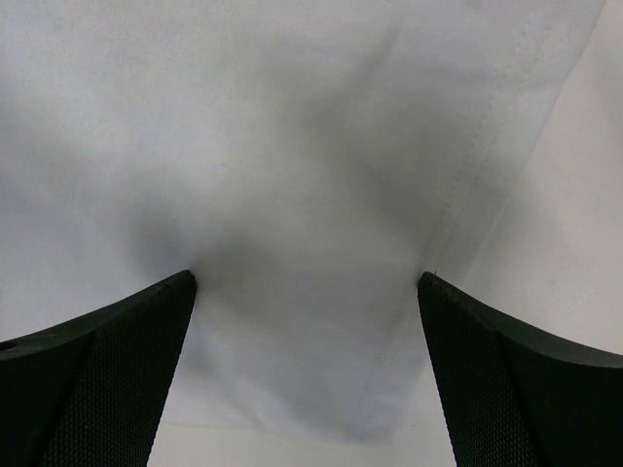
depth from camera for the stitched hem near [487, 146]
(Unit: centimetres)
That's 13.2 centimetres.
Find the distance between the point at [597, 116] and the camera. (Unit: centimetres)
Maybe 12.9 centimetres.
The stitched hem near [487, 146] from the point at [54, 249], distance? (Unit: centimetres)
It's about 16.2 centimetres.
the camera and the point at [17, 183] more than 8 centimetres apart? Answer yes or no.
Yes.
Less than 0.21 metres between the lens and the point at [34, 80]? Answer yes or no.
Yes.
